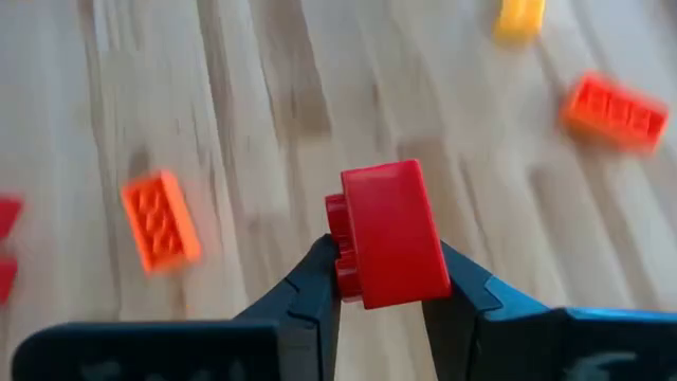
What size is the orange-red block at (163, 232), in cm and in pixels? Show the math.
Physical size ≈ 6.8 cm
Endpoints: (145, 178), (175, 268)
Size in the image = √((175 − 145)² + (268 − 178)²) = 95 px
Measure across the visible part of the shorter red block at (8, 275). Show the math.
Physical size ≈ 2.6 cm
Endpoints: (8, 258), (8, 295)
Size in the image = 295 − 258 = 37 px
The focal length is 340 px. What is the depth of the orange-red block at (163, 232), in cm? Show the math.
Distance from the camera = focal length × physical size ÷ size in the image = 340 × 6.8 ÷ 95 = 24.3 cm
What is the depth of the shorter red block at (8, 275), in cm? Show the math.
Distance from the camera = focal length × physical size ÷ size in the image = 340 × 2.6 ÷ 37 = 23.9 cm
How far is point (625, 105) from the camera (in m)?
0.248
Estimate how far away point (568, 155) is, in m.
0.262
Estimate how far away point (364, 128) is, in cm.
26.7
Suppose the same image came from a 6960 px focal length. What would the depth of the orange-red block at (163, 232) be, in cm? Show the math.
Distance from the camera = focal length × physical size ÷ size in the image = 6960 × 6.8 ÷ 95 = 498.2 cm
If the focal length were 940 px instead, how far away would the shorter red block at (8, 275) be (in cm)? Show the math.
Distance from the camera = focal length × physical size ÷ size in the image = 940 × 2.6 ÷ 37 = 66.1 cm
